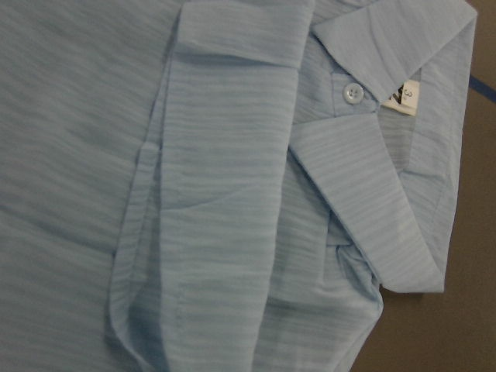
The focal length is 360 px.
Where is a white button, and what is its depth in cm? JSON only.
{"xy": [353, 93], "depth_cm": 20.9}
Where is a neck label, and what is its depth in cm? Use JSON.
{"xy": [401, 94], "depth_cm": 22.4}
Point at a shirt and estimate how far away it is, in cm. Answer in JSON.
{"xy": [217, 194], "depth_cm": 16.5}
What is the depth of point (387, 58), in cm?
22.2
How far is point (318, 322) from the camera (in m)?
0.171
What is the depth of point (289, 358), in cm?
16.5
